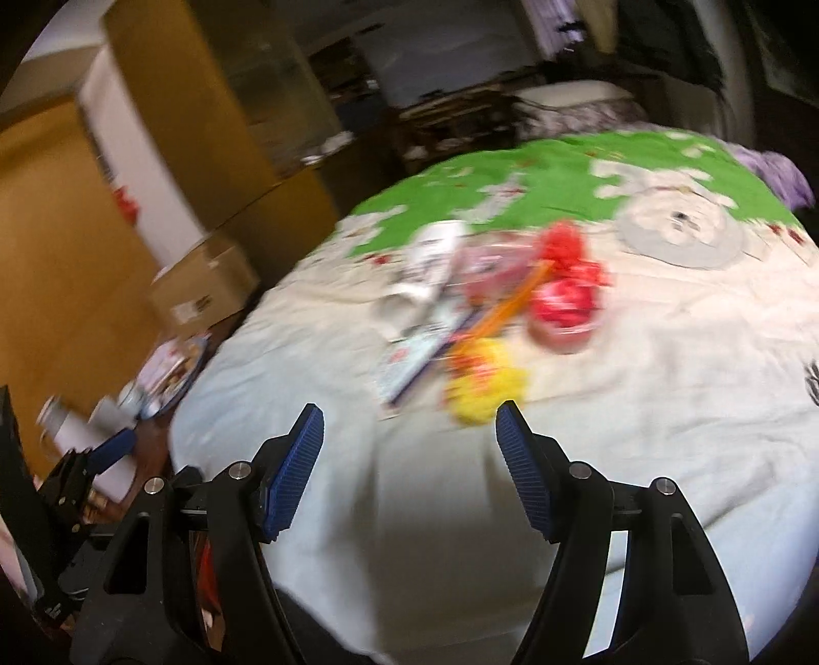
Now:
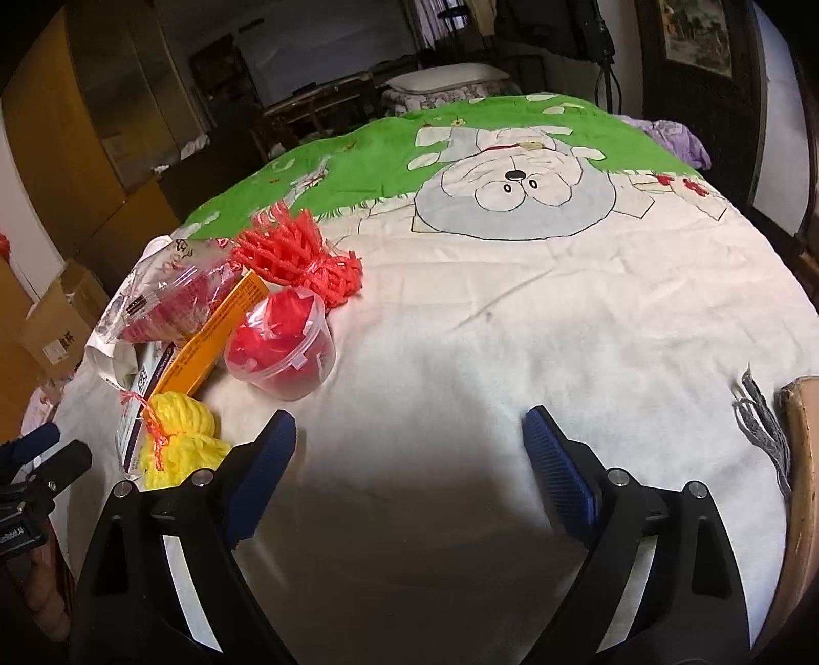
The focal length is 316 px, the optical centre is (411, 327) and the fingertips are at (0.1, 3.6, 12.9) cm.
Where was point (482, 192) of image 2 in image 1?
[662, 227]
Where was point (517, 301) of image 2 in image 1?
[699, 306]
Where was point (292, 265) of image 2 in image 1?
[573, 263]
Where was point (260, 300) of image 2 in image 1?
[544, 283]
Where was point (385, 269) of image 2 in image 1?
[619, 275]
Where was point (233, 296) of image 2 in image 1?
[531, 277]
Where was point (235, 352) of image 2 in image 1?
[540, 315]
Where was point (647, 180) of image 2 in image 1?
[764, 229]
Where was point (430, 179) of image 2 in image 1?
[620, 210]
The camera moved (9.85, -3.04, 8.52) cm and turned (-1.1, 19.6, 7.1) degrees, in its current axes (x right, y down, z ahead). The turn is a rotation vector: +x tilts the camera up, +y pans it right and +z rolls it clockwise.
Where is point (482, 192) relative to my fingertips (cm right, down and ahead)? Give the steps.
Same point in image 1: (662, 227)
Lens distortion: too large to triangulate
Depth ≈ 23.1 cm
Right of the camera ≈ 5.7 cm
Down from the camera ≈ -10.8 cm
From the fingertips = (right, down, depth) - fingertips = (5.7, -10.8, 23.1) - (0.1, 3.6, 12.9) = (5.6, -14.4, 10.2) cm
Between the fingers? no
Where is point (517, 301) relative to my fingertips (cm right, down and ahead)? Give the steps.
Same point in image 1: (699, 306)
Lens distortion: too large to triangulate
Depth ≈ 14.5 cm
Right of the camera ≈ 5.1 cm
Down from the camera ≈ -1.3 cm
From the fingertips = (right, down, depth) - fingertips = (5.1, -1.3, 14.5) - (0.1, 3.6, 12.9) = (5.0, -4.9, 1.6) cm
Between the fingers? no
